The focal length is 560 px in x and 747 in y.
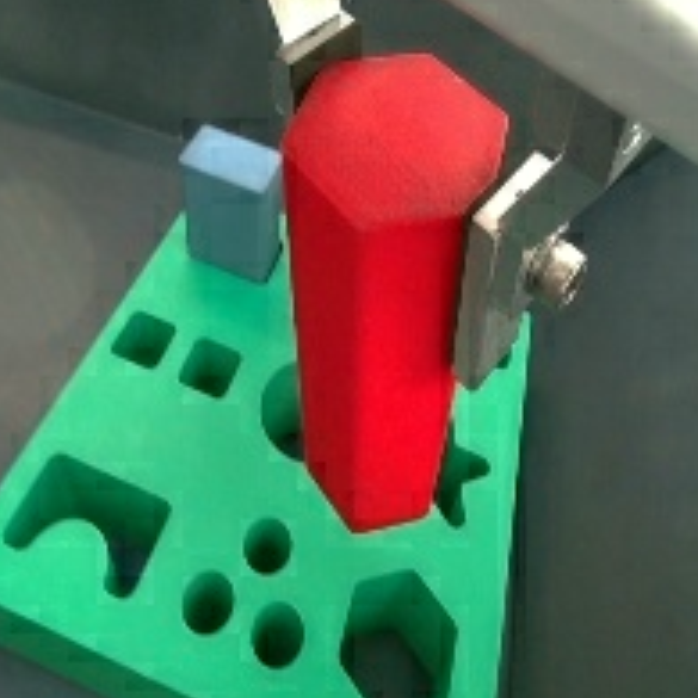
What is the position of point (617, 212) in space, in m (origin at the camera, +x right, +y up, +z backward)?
(0.199, 0.076, -0.407)

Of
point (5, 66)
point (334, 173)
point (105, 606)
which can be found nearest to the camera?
point (334, 173)

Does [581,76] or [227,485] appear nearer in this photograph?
[581,76]

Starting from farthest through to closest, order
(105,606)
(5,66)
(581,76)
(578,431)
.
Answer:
(5,66) → (578,431) → (105,606) → (581,76)

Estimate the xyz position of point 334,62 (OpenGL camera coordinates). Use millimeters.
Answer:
(-3, 54, -142)

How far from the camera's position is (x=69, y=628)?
225 millimetres

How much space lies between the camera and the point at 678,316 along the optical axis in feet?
1.045

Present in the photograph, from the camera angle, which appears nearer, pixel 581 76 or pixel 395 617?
pixel 581 76

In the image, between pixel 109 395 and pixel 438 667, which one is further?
pixel 109 395

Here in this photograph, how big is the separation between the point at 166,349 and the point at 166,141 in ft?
0.705

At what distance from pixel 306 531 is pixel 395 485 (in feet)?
0.318

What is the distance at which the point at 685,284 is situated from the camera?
327 mm

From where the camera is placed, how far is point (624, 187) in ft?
1.367

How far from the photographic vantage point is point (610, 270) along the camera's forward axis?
1.253 feet

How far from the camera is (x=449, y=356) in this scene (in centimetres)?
14.3

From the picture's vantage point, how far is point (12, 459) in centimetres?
31.7

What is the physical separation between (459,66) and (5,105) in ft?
1.244

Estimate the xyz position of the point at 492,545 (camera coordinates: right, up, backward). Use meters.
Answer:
(0.070, -0.072, -0.266)

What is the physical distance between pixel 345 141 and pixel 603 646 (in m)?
0.223

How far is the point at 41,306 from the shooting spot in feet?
1.237

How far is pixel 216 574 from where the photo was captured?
245 mm

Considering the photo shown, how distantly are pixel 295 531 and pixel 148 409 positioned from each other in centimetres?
9.0

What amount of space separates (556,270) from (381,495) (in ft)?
0.284
